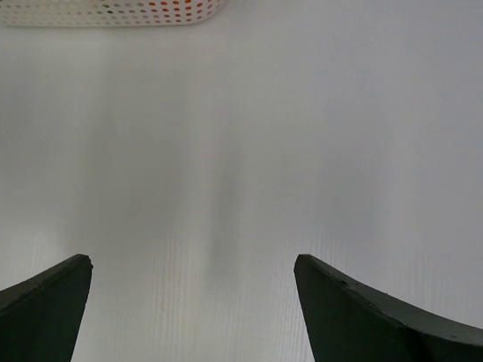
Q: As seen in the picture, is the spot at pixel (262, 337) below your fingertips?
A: yes
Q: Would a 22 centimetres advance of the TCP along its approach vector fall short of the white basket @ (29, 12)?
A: yes
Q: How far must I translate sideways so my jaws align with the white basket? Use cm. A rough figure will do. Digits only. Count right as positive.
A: -17
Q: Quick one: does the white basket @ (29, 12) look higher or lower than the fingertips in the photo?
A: higher
